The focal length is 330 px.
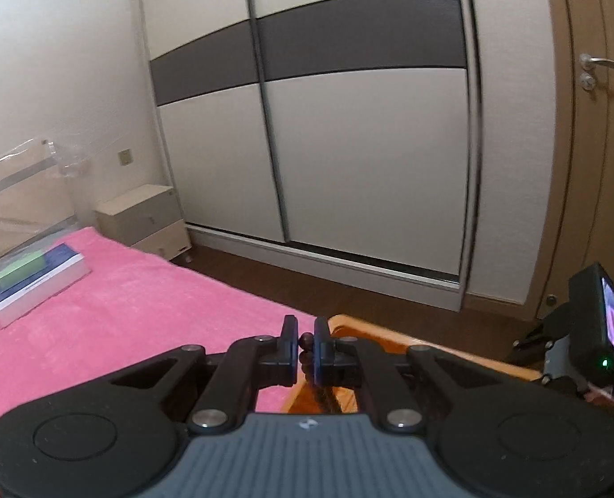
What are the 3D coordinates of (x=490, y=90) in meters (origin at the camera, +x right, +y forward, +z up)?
(0.594, 0.864, 0.508)

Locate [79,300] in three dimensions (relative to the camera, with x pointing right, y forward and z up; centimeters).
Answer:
(-59.5, 71.2, -13.9)

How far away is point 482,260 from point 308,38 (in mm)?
1111

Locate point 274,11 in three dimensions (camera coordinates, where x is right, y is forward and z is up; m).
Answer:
(-0.134, 1.110, 0.979)

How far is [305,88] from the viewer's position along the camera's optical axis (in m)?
1.231

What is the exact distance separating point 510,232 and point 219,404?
49.77 inches

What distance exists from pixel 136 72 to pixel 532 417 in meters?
2.197

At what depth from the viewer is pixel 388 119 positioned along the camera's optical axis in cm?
111.9

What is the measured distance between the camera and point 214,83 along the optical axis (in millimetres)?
1452

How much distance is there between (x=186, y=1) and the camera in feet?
4.179

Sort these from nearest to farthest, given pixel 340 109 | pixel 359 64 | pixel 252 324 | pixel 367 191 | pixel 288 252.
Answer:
pixel 252 324, pixel 359 64, pixel 340 109, pixel 367 191, pixel 288 252

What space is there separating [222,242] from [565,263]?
1773mm

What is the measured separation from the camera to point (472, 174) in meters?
1.037

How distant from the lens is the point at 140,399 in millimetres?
62

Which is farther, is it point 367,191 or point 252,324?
point 367,191

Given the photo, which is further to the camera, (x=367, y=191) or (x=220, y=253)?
(x=220, y=253)

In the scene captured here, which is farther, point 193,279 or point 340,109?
point 340,109

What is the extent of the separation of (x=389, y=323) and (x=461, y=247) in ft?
1.381

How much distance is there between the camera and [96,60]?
1370 millimetres

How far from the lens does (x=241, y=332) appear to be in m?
0.578

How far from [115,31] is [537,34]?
207.5 cm

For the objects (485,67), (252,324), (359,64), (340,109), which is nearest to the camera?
(252,324)

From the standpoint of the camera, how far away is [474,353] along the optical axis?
3.555 ft
